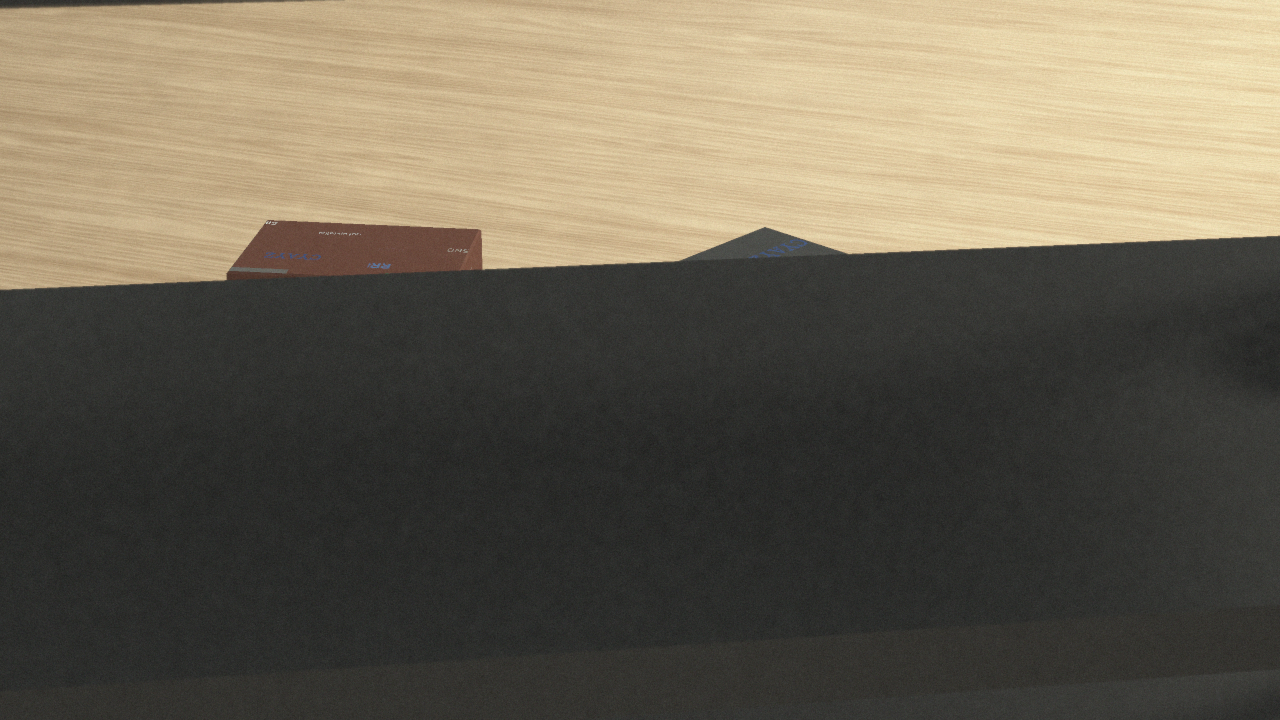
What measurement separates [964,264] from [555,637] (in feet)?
0.676

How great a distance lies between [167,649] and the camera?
0.345 meters

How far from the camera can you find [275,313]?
48.0 centimetres

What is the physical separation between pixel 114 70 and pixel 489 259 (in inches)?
15.23

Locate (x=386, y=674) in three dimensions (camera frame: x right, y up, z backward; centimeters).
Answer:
(-4.4, -5.5, -34.1)

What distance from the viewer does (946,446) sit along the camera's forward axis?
41.8 cm

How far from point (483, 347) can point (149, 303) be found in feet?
0.287

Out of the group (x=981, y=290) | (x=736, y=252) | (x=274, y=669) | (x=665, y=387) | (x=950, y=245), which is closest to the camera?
(x=274, y=669)

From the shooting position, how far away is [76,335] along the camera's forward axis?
1.531ft

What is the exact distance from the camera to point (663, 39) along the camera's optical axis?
1251mm

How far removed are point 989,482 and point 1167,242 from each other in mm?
155

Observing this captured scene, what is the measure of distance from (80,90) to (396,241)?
1.646 feet

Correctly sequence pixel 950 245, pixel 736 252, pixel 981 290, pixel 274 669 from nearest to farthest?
pixel 274 669
pixel 981 290
pixel 736 252
pixel 950 245

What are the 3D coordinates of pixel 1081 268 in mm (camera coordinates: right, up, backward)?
(115, 24, -512)

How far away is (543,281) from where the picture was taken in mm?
500

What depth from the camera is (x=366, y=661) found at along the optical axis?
34.2cm

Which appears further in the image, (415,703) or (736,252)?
(736,252)

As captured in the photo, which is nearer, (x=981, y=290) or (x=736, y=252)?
(x=981, y=290)

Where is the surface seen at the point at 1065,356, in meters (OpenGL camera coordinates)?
(0.100, 0.001, -0.461)

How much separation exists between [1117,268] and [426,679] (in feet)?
0.810

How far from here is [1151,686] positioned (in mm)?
569

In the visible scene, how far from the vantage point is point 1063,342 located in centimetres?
46.9

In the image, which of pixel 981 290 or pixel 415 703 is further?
pixel 981 290
